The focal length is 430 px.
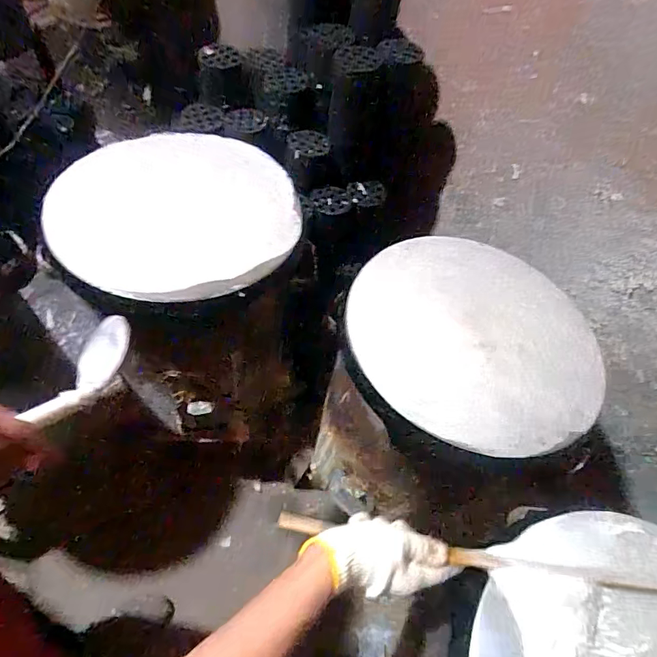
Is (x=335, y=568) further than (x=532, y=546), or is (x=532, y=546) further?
(x=532, y=546)

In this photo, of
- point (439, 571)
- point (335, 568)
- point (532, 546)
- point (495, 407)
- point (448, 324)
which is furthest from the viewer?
point (448, 324)

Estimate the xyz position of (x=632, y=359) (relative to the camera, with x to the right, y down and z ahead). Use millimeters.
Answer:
(712, 73, 1028)

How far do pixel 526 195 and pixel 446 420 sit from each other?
75.6 cm

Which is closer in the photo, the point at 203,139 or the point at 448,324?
the point at 448,324

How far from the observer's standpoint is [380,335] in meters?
0.615

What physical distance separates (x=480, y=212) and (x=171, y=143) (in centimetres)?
78.8

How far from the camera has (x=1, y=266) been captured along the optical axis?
0.699 meters

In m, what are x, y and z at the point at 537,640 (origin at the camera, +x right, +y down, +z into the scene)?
(0.204, 0.306, 0.427)

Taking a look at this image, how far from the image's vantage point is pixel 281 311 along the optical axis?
798mm

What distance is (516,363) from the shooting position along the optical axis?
0.602 m

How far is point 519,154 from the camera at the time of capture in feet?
3.341

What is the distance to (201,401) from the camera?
0.807 meters

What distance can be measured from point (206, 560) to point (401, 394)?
0.875 meters

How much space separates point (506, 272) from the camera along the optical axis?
66.8 cm

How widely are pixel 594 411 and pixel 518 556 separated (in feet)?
0.748

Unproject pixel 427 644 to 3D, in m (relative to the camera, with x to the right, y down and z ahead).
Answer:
(0.124, 0.396, 0.544)

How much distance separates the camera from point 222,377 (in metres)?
0.817

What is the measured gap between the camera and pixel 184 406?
2.643ft

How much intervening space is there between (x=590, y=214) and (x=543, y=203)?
0.360 feet

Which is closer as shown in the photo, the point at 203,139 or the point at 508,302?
the point at 508,302

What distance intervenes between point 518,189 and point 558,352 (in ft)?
1.967

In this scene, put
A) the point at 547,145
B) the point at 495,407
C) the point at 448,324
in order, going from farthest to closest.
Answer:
the point at 547,145 > the point at 448,324 > the point at 495,407
